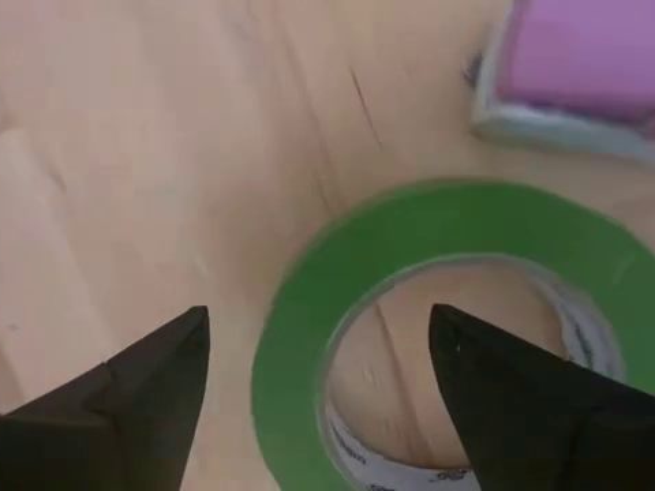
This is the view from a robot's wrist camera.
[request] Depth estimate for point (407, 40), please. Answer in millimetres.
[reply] 130 mm
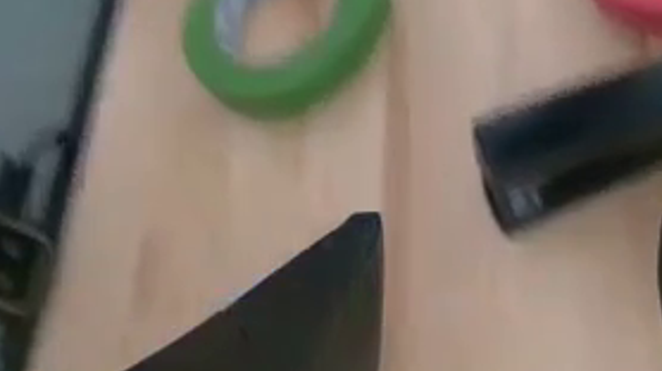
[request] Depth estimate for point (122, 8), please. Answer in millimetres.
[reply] 538 mm
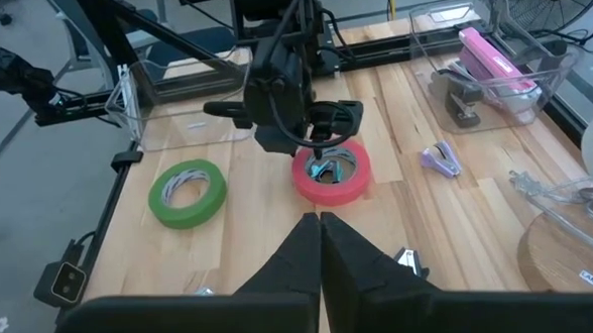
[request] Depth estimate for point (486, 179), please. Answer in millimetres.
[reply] 468 mm
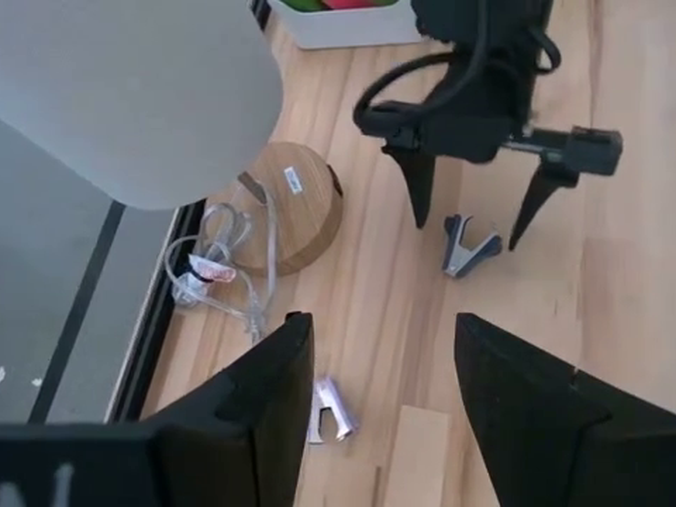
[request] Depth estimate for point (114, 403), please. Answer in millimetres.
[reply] 440 mm
